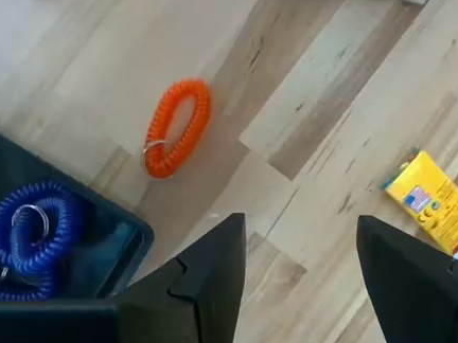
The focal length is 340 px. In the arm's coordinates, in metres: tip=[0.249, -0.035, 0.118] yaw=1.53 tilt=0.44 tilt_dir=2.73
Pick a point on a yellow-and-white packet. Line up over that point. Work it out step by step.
Yellow-and-white packet: pixel (447, 213)
Where the gripper would land: (254, 214)
Error right in the picture ≈ 0.121 m
Error up in the picture ≈ 0.000 m
Picture right, in the arm's axes = (cos(yaw), sin(yaw)) = (cos(1.53), sin(1.53)) = (0.041, 0.999)
Picture up, in the arm's axes = (-sin(yaw), cos(yaw)) = (-0.999, 0.041)
Move = error right · picture right + error up · picture up = 0.121 · (0.041, 0.999) + 0.000 · (-0.999, 0.041) = (0.005, 0.121) m
New position = tip + move = (0.249, -0.035) + (0.005, 0.121) = (0.254, 0.086) m
Length of the move = √(0.005² + 0.121²) = 0.121 m
Lined up before moving (within 0.02 m)? 0.121 ≥ 0.02, so no
